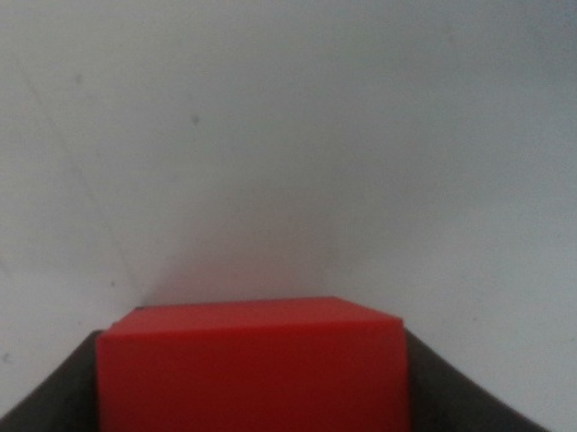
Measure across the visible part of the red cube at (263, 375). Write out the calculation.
Physical size ≈ 5.3 cm
Endpoints: (99, 375), (407, 375)
Size in pixels = 407 - 99 = 308 px
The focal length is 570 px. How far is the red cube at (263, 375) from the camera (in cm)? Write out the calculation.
Distance = focal length × physical size / size in pixels = 570 × 5.3 / 308 = 9.8 cm
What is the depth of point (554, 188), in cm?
16.7
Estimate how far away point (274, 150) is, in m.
0.154
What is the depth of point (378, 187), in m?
0.159
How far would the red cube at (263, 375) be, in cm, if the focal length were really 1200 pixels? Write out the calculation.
Distance = focal length × physical size / size in pixels = 1200 × 5.3 / 308 = 20.6 cm
